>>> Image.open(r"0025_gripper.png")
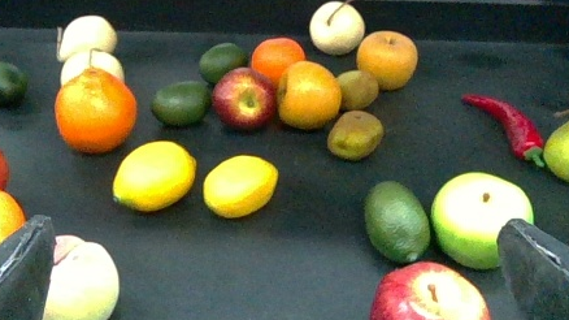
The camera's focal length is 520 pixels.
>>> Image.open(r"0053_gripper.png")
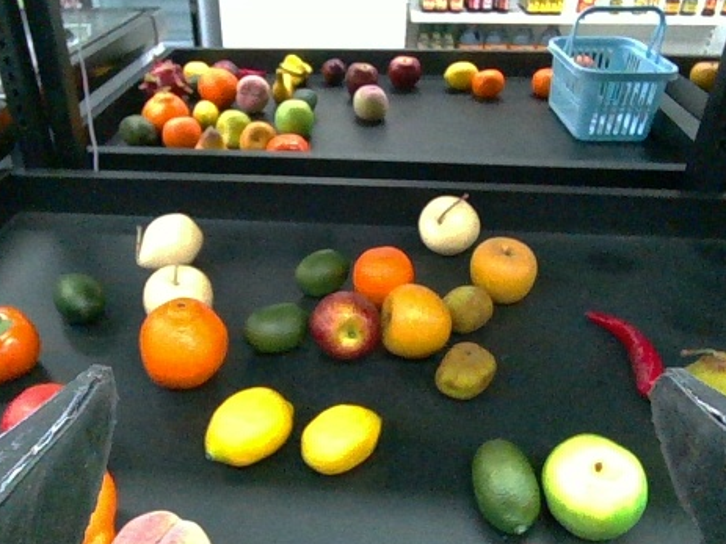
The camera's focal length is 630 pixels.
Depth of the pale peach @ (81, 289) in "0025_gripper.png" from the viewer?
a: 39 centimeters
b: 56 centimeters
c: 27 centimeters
a: 39 centimeters

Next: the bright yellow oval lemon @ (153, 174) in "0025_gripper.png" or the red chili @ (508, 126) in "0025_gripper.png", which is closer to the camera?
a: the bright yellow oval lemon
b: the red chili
a: the bright yellow oval lemon

